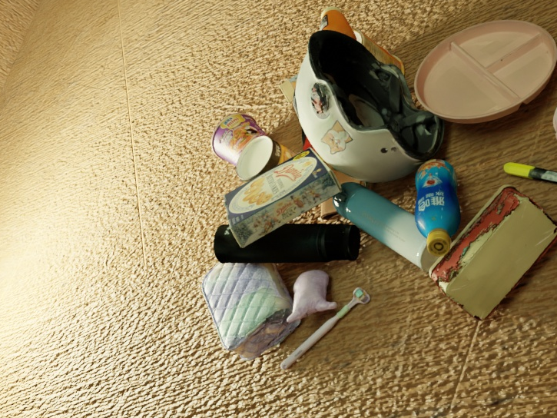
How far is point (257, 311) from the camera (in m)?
1.179
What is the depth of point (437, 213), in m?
0.970
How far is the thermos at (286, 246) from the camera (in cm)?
119.0
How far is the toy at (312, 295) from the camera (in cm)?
114.3
